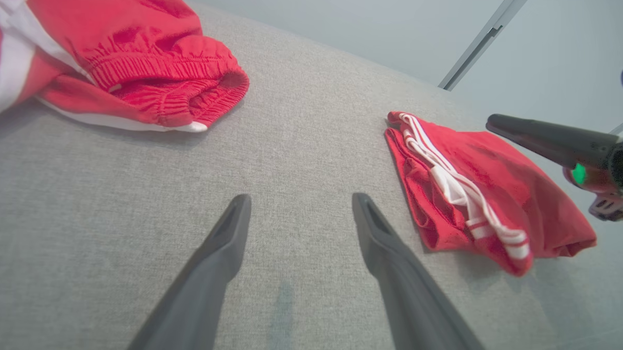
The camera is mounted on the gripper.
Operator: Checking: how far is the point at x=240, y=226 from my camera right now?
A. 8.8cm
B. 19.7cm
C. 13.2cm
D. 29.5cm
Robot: A
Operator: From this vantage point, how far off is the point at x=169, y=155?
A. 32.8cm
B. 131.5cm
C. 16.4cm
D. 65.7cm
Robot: C
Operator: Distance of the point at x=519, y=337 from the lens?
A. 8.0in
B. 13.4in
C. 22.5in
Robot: A
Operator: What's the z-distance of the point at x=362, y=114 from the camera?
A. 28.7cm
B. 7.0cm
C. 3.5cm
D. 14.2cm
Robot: A
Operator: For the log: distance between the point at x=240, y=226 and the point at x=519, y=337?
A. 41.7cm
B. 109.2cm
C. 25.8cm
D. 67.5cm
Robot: C
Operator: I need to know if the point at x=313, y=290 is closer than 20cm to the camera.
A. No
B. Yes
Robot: B
